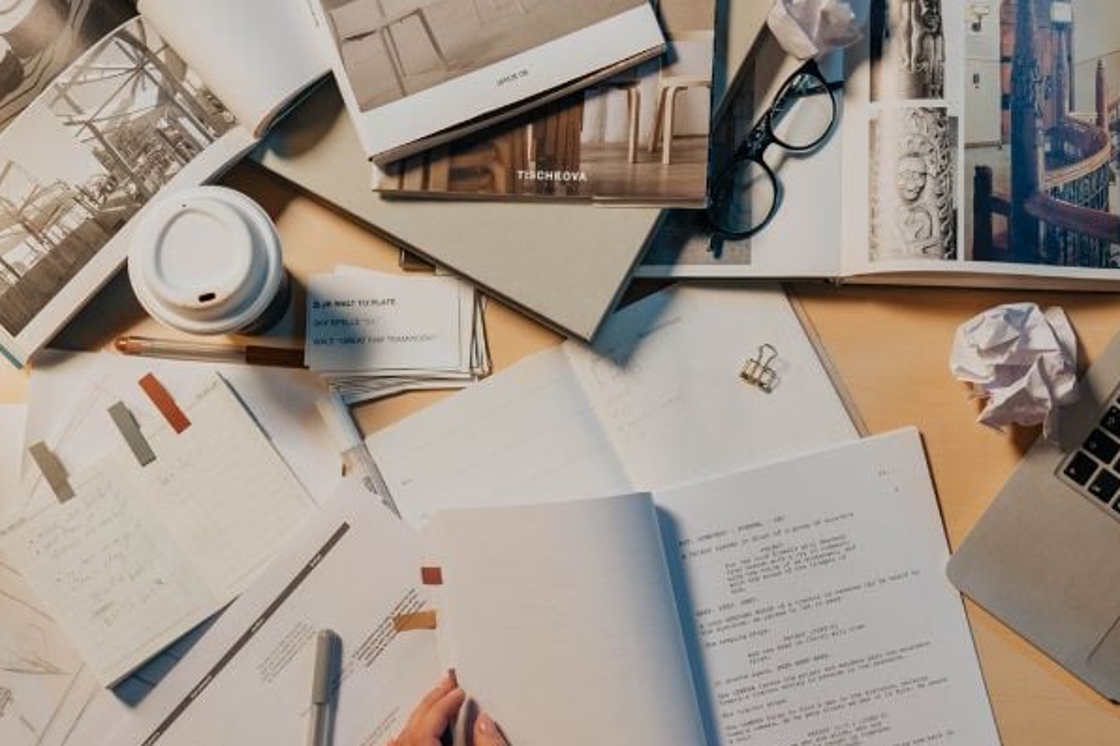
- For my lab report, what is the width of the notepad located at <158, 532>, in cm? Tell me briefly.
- It measures about 17.8 centimeters.
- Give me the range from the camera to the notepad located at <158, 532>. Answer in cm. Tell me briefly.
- 87.8 centimeters or so.
